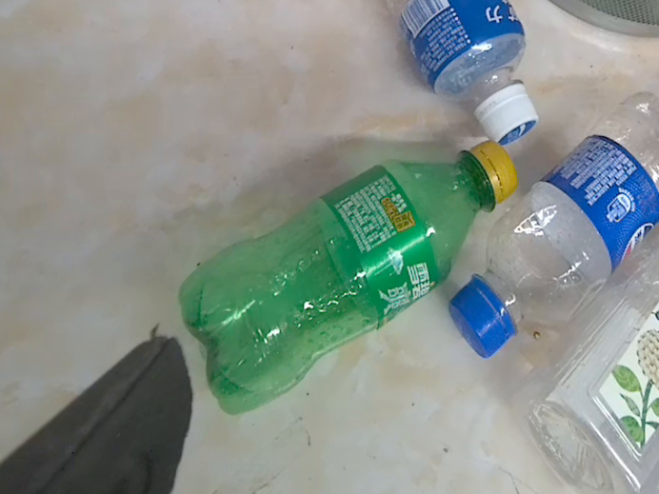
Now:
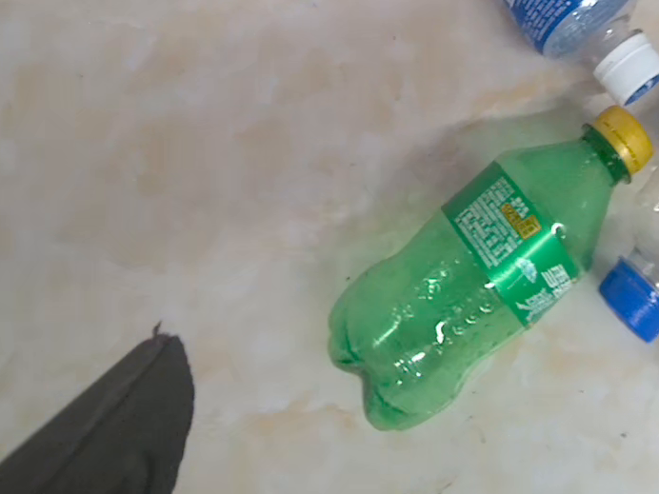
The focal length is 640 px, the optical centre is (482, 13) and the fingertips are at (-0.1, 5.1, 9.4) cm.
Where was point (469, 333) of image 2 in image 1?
[330, 312]
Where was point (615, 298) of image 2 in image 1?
[465, 310]
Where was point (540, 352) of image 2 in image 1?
[380, 362]
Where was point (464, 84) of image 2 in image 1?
[351, 103]
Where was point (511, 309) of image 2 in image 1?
[373, 298]
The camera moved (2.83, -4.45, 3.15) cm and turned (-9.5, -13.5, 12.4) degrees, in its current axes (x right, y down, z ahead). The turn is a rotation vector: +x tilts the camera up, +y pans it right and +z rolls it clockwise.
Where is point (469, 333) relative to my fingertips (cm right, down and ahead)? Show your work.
In image 1: (330, 312)
Lens distortion: small
Without the rotation = (330, 312) rotated by (9.5, 13.5, -12.4) degrees = (538, 195)
Disparity in y = 195 - 333 = -138 px
Pixels from centre = 195 - 13 = 182 px
Depth = (focal length × move down - pixels from centre × move ahead) / disparity = (640 × (-4.45) - 182 × 3.15) / (-138) = (-2848 - 573.3) / (-138) = -3421.3 / (-138) = 24.8 cm
Right of the camera ≈ -0.5 cm
Down from the camera ≈ 11.6 cm
From the fingertips = (right, down, depth) - fingertips = (-0.5, 11.6, 24.8) - (-0.1, 5.1, 9.4) = (-0.4, 6.5, 15.4) cm
Is that point where the fingertips would close? no
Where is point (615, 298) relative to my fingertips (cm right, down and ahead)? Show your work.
In image 1: (465, 310)
Lens distortion: small
Without the rotation = (465, 310) rotated by (9.5, 13.5, -12.4) degrees = (665, 178)
Disparity in y = 178 - 298 = -120 px
Pixels from centre = 178 - 13 = 165 px
Depth = (focal length × move down - pixels from centre × move ahead) / disparity = (640 × (-4.45) - 165 × 3.15) / (-120) = (-2848 - 519.75) / (-120) = -3367.75 / (-120) = 28.1 cm
Right of the camera ≈ 5.8 cm
Down from the camera ≈ 11.7 cm
From the fingertips = (right, down, depth) - fingertips = (5.8, 11.7, 28.1) - (-0.1, 5.1, 9.4) = (5.9, 6.6, 18.7) cm
Is that point where the fingertips would close? no
